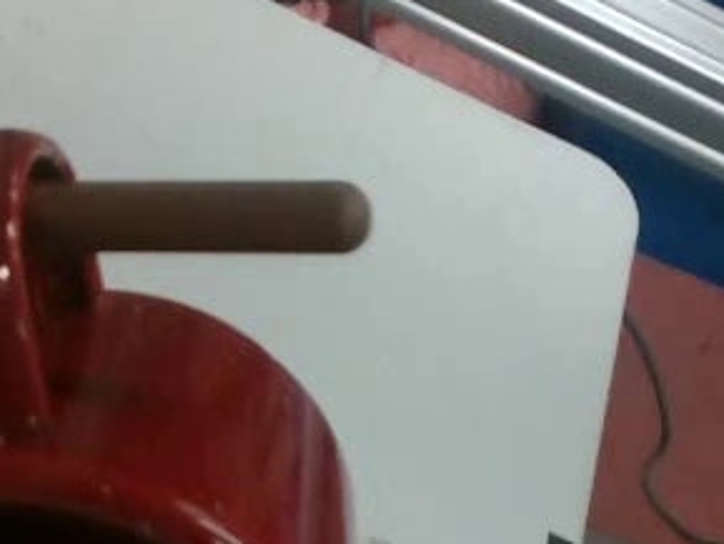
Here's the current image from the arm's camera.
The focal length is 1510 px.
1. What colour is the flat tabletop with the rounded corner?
White or pale grey
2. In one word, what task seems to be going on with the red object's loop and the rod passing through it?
Hanging
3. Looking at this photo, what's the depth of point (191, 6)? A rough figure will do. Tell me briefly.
Somewhere near 658mm.
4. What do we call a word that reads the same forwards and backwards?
A palindrome
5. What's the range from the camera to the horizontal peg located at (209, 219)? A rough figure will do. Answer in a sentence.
I'd estimate 194mm.
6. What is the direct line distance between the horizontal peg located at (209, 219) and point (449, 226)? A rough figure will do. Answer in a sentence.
It's about 451mm.
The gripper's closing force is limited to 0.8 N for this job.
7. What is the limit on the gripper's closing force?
The gripper's closing force is limited to 0.8 N.
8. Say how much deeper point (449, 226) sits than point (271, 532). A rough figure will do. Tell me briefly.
Roughly 448mm.
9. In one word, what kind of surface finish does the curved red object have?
Glossy
